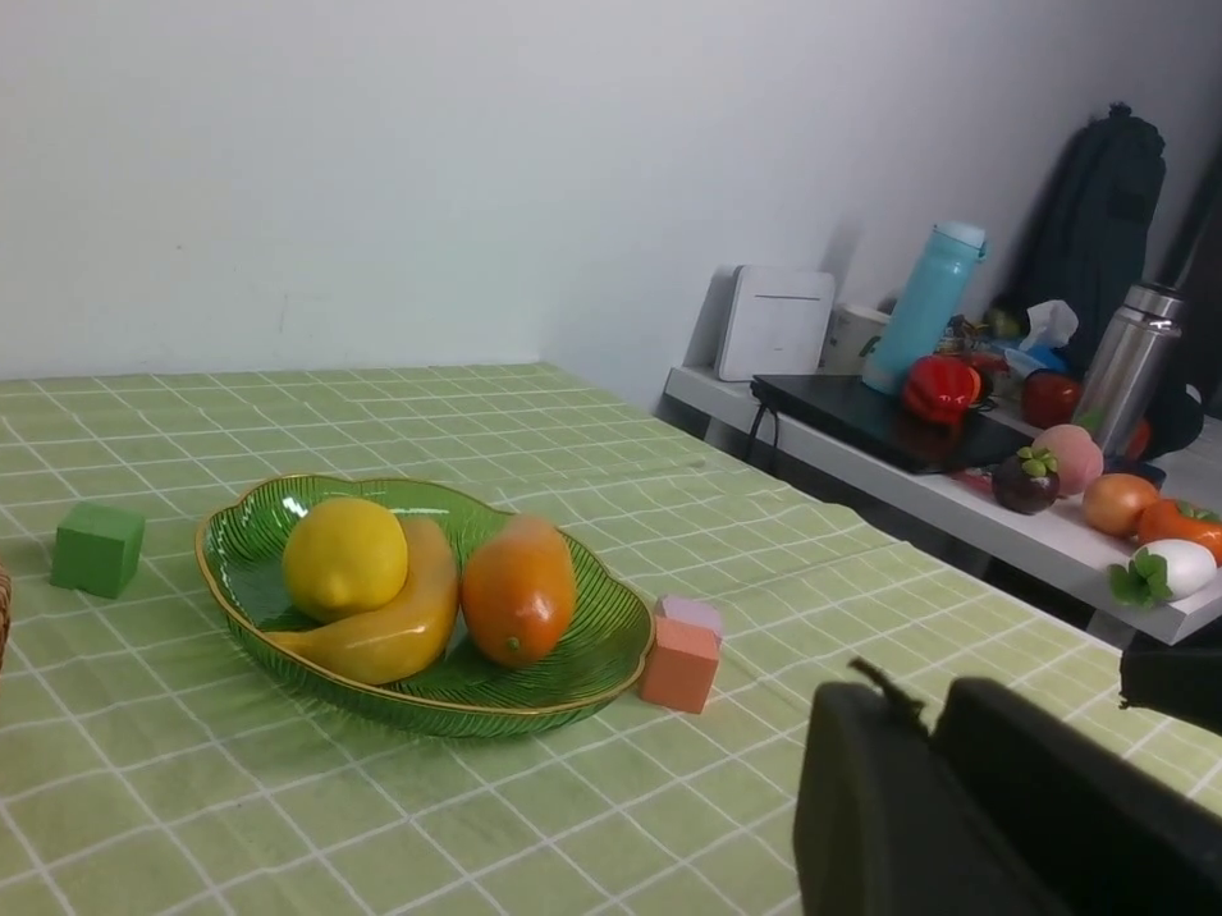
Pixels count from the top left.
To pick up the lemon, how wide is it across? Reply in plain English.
About 0.065 meters, judging by the image.
